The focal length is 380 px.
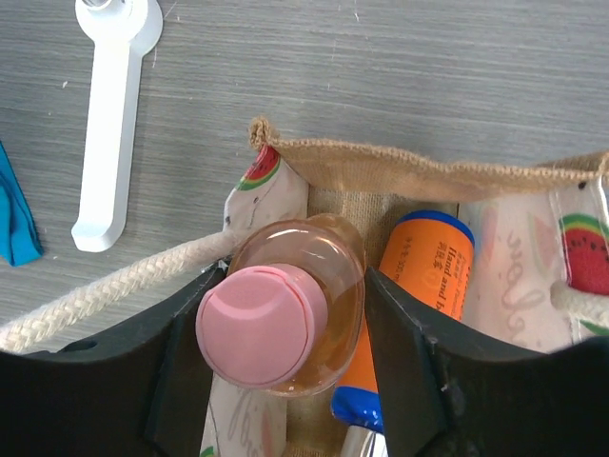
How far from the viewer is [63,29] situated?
1.024 feet

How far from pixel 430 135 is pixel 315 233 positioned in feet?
0.62

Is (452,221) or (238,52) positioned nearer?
(452,221)

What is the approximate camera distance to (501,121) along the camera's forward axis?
27.8cm

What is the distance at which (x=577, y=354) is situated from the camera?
38 mm

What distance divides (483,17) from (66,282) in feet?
1.30

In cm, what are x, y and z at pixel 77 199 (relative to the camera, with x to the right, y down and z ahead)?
(-18.7, -2.8, 31.3)

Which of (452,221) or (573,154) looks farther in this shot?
(573,154)

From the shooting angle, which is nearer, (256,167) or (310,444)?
(256,167)

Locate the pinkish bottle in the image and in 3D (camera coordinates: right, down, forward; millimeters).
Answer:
(262, 324), at (-10, 24, 98)

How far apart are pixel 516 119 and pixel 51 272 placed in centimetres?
39.4

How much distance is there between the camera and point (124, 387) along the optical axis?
6.5 cm

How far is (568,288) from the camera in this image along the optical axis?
0.489 ft

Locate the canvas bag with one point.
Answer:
[381,157]

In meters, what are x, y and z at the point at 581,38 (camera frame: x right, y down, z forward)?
(0.207, -0.142, 0.271)

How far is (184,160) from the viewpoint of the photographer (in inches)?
11.93

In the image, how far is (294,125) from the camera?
0.29m

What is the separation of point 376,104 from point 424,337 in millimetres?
242

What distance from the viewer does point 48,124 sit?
0.32m
